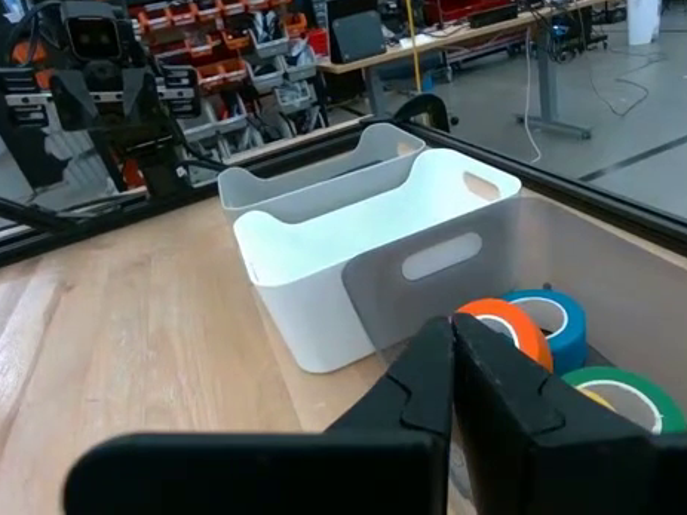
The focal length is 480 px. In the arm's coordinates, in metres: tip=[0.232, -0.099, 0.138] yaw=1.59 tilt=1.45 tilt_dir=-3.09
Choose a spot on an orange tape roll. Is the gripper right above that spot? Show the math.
Orange tape roll: pixel (499, 313)
Going straight down, the gripper lands: below the image
Error right in the image ≈ 0.024 m
Error up in the image ≈ 0.127 m
Image right, in the arm's axes = (cos(yaw), sin(yaw)) = (cos(1.59), sin(1.59)) = (-0.019, 1.000)
Image up, in the arm's axes = (-sin(yaw), cos(yaw)) = (-1.000, -0.019)
Move = error right · image right + error up · image up = 0.024 · (-0.019, 1.000) + 0.127 · (-1.000, -0.019) = (-0.127, 0.022) m
New position = tip + move = (0.232, -0.099) + (-0.127, 0.022) = (0.105, -0.077) m
Distance to move = √((-0.127)² + 0.022²) = 0.129 m
Lined up (within 0.02 m)? 0.129 ≥ 0.02, so no
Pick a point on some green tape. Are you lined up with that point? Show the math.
Green tape: pixel (634, 395)
Going straight down, the gripper lands: below the image
Error right in the image ≈ 0.078 m
Error up in the image ≈ 0.079 m
Image right, in the arm's axes = (cos(yaw), sin(yaw)) = (cos(1.59), sin(1.59)) = (-0.019, 1.000)
Image up, in the arm's axes = (-sin(yaw), cos(yaw)) = (-1.000, -0.019)
Move = error right · image right + error up · image up = 0.078 · (-0.019, 1.000) + 0.079 · (-1.000, -0.019) = (-0.080, 0.076) m
New position = tip + move = (0.232, -0.099) + (-0.080, 0.076) = (0.152, -0.023) m
Distance to move = √((-0.080)² + 0.076²) = 0.110 m
Lined up (within 0.02 m)? 0.110 ≥ 0.02, so no
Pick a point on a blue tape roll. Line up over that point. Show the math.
Blue tape roll: pixel (549, 306)
Going straight down, the gripper lands: below the image
Error right in the image ≈ 0.059 m
Error up in the image ≈ 0.158 m
Image right, in the arm's axes = (cos(yaw), sin(yaw)) = (cos(1.59), sin(1.59)) = (-0.019, 1.000)
Image up, in the arm's axes = (-sin(yaw), cos(yaw)) = (-1.000, -0.019)
Move = error right · image right + error up · image up = 0.059 · (-0.019, 1.000) + 0.158 · (-1.000, -0.019) = (-0.159, 0.056) m
New position = tip + move = (0.232, -0.099) + (-0.159, 0.056) = (0.073, -0.043) m
Distance to move = √((-0.159)² + 0.056²) = 0.169 m
Lined up already (within 0.02 m)? 0.169 ≥ 0.02, so no
